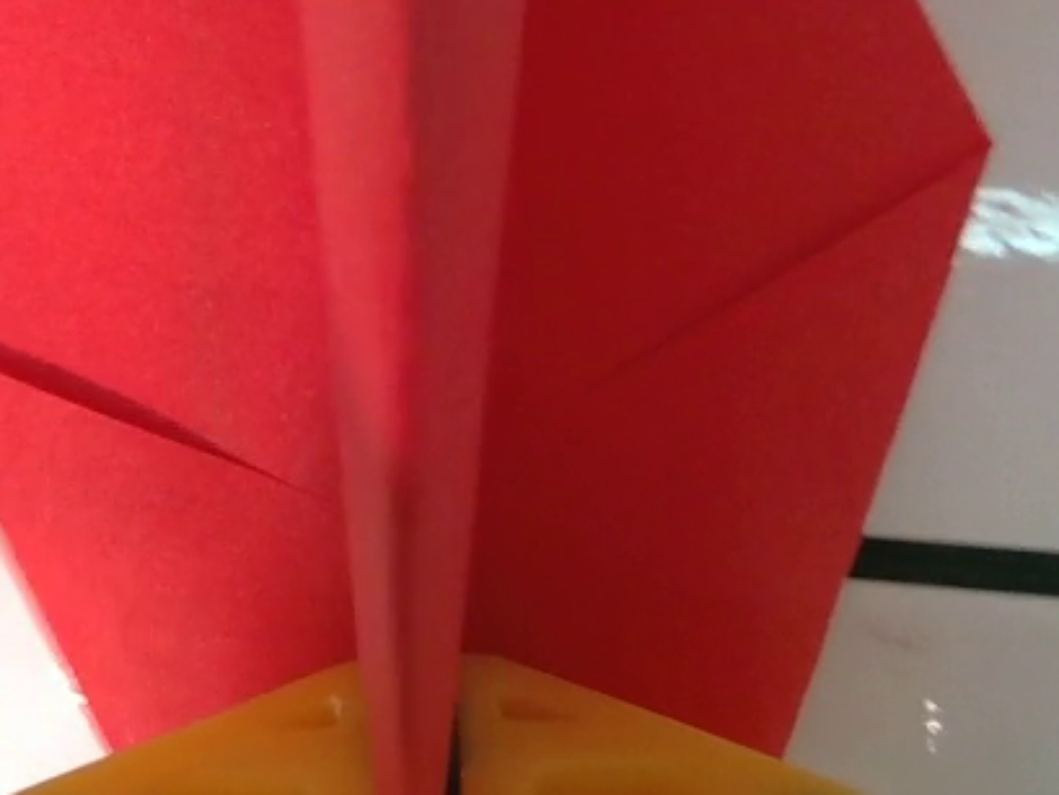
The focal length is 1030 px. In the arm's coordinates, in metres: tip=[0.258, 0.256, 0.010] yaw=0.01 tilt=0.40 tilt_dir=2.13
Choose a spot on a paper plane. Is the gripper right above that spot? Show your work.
Paper plane: pixel (684, 270)
Going straight down, the gripper lands at: (423, 703)
Error right in the image ≈ 0.022 m
Error up in the image ≈ 0.040 m
Image right, in the arm's axes = (cos(yaw), sin(yaw)) = (cos(0.01), sin(0.01)) = (1.000, 0.010)
Image up, in the arm's axes = (-sin(yaw), cos(yaw)) = (-0.010, 1.000)
Move = error right · image right + error up · image up = 0.022 · (1.000, 0.010) + 0.040 · (-0.010, 1.000) = (0.022, 0.040) m
New position = tip + move = (0.258, 0.256) + (0.022, 0.040) = (0.280, 0.296) m
Distance to move = √(0.022² + 0.040²) = 0.046 m
Lined up (within 0.02 m)? 0.046 ≥ 0.02, so no
